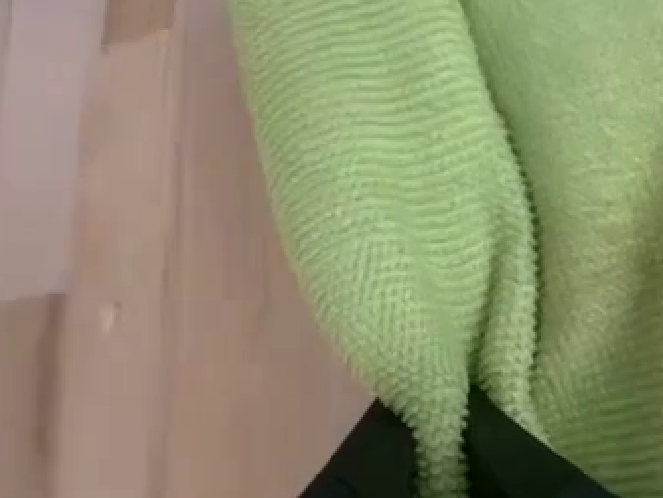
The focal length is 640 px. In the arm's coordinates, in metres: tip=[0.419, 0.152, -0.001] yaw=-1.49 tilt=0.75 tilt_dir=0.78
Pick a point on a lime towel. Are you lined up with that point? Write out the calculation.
Lime towel: at (472, 356)
Going straight down, the gripper lands at: (447, 420)
Error right in the image ~ 0.007 m
Error up in the image ~ 0.010 m
Image right, in the arm's axes = (cos(yaw), sin(yaw)) = (cos(-1.49), sin(-1.49)) = (0.081, -0.997)
Image up, in the arm's axes = (-sin(yaw), cos(yaw)) = (0.997, 0.081)
Move = error right * image right + error up * image up = 0.007 * (0.081, -0.997) + 0.010 * (0.997, 0.081) = (0.011, -0.006) m
Goal = tip + move = (0.419, 0.152) + (0.011, -0.006) = (0.430, 0.146) m
Length of the move = sqrt(0.011**2 + (-0.006)**2) = 0.013 m
Lined up (within 0.02 m)? 0.013 < 0.02, so yes
